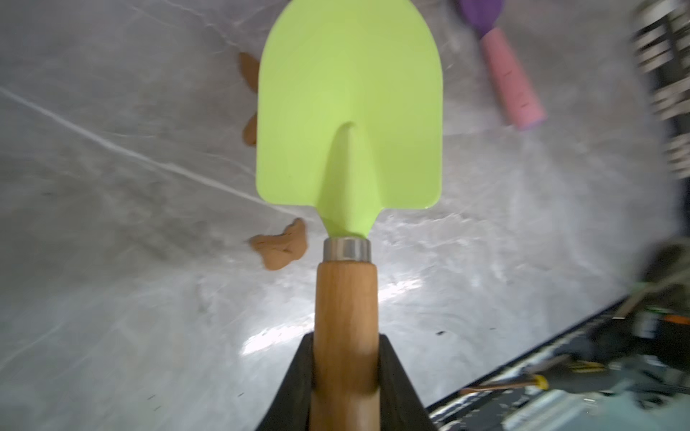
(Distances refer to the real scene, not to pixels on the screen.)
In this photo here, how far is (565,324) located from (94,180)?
491 millimetres

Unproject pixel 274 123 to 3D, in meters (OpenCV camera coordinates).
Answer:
(-0.027, -0.033, 0.094)

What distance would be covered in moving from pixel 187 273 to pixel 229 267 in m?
0.03

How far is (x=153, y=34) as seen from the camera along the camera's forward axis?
18.0cm

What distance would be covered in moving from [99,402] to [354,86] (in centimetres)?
26.0

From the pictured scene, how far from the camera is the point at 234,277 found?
0.641 ft

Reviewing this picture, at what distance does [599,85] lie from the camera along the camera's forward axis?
314 millimetres

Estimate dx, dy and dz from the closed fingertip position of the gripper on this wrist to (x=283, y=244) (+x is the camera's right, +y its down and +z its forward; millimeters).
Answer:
(-51, -26, 107)

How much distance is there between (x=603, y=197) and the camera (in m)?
0.32

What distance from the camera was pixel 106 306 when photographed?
17.3 cm

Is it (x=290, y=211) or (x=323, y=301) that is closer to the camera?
(x=323, y=301)

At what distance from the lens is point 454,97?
0.25 meters

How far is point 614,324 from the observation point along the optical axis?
0.32 m

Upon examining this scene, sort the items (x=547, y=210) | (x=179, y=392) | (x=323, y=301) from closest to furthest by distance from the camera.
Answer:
1. (x=323, y=301)
2. (x=179, y=392)
3. (x=547, y=210)

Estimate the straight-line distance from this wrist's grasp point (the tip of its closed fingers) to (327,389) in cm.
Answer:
2.4

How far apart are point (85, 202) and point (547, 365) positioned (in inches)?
18.65

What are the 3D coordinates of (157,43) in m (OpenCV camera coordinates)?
(-0.139, -0.119, 0.181)

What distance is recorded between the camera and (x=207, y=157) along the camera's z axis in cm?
19.0

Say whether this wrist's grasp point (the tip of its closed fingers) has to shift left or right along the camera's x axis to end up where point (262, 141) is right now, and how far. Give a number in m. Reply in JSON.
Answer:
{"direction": "left", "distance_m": 0.031}

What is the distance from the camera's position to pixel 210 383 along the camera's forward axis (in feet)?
0.63

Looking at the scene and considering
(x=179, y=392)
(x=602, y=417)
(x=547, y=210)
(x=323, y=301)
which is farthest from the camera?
(x=602, y=417)

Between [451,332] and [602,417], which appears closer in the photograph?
[451,332]

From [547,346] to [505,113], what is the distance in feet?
0.86

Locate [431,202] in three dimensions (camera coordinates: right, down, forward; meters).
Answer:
(0.034, -0.004, 0.093)

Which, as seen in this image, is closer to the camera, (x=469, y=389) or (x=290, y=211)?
(x=290, y=211)

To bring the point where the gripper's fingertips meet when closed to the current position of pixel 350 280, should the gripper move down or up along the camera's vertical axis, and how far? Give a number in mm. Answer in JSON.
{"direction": "up", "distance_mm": 30}

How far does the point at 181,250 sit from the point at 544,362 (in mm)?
404
